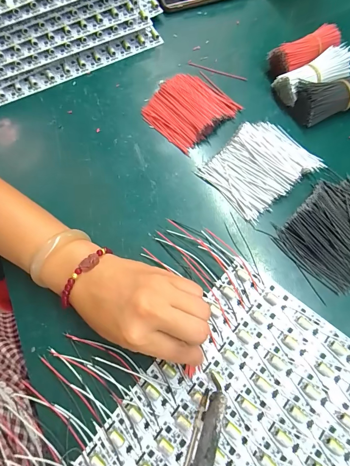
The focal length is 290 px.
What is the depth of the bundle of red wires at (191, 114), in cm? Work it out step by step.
Edge pixels: (160, 84), (215, 128)
Real span ≈ 8.7 cm
Apparent span = √((215 − 160)² + (128 − 84)²) = 70 px
Depth = focal length × real span ÷ apparent span = 290 × 8.7 ÷ 70 = 36.0 cm
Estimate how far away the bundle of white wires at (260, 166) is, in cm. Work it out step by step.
Edge pixels: (227, 201), (292, 137)
Real span ≈ 10.2 cm
Apparent span = √((292 − 227)² + (201 − 137)²) = 91 px
Depth = focal length × real span ÷ apparent span = 290 × 10.2 ÷ 91 = 32.5 cm
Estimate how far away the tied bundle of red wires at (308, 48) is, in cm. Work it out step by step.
Edge pixels: (268, 66), (340, 32)
Real span ≈ 10.1 cm
Apparent span = √((340 − 268)² + (66 − 32)²) = 80 px
Depth = focal length × real span ÷ apparent span = 290 × 10.1 ÷ 80 = 36.6 cm
